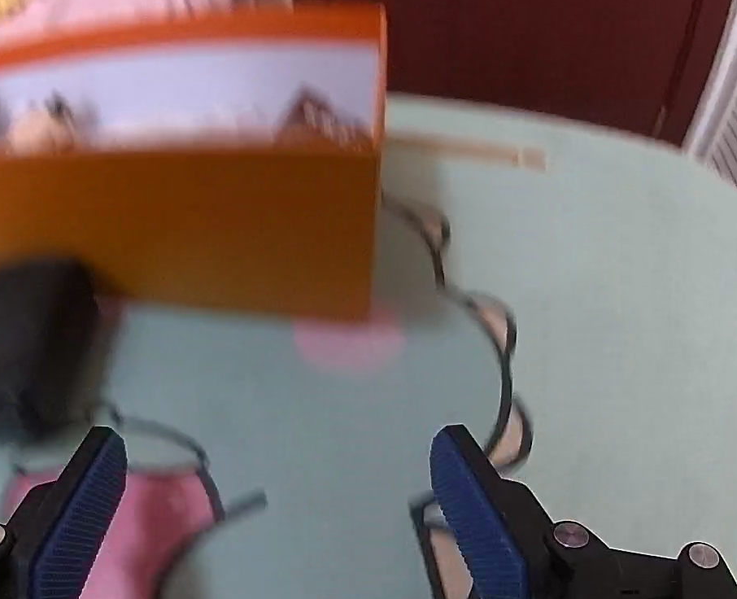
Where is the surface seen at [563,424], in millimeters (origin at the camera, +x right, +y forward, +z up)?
(62, 147, -38)

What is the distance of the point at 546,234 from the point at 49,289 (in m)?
0.191

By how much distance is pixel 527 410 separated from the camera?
0.490 feet

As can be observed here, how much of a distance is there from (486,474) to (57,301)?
127 mm

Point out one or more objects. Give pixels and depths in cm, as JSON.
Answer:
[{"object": "box", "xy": [147, 228], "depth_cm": 13.3}, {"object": "black block", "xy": [25, 350], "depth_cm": 11.6}]

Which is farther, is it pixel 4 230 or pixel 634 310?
pixel 634 310

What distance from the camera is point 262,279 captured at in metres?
0.148

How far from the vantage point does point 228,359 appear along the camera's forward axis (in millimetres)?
154

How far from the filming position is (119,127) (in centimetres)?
23.9

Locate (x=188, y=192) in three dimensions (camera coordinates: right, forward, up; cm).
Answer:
(-4.6, 12.3, 2.8)

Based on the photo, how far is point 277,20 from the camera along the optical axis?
20.0 centimetres

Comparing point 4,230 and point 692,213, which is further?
point 692,213

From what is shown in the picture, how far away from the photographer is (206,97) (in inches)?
8.91

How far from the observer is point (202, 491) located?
0.123m

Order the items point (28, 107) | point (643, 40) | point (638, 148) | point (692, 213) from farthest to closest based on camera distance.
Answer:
point (643, 40), point (638, 148), point (692, 213), point (28, 107)

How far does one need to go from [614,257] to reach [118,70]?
254mm

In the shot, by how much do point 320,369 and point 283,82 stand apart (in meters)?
0.144

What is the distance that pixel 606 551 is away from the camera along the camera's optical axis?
7.0 cm
